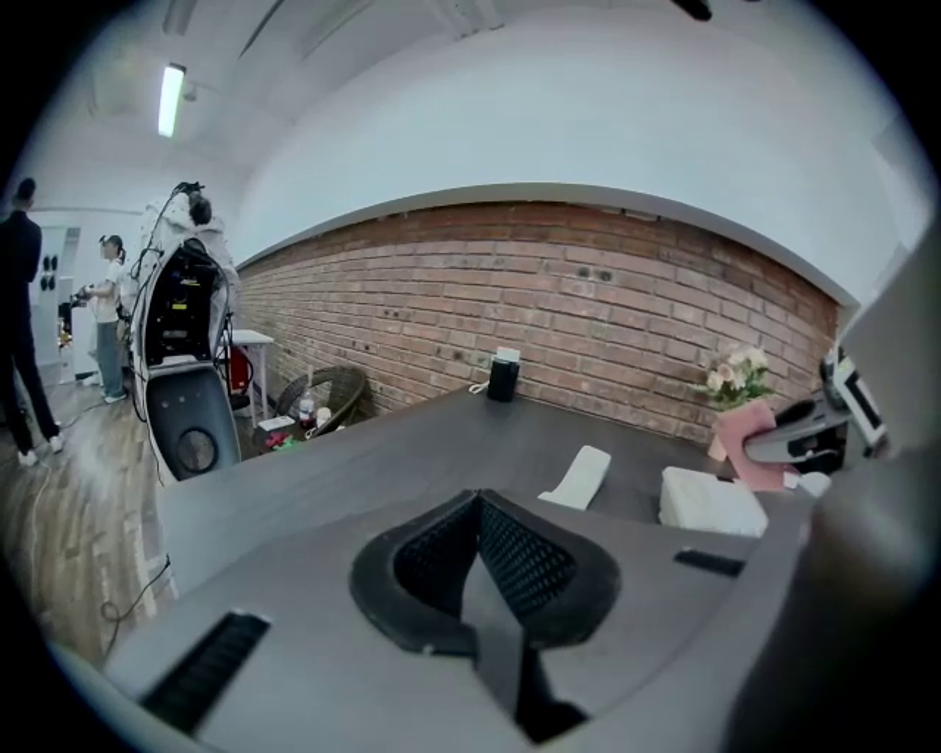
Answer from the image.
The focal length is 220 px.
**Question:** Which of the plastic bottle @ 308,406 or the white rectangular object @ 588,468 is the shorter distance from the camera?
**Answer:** The white rectangular object sits closer.

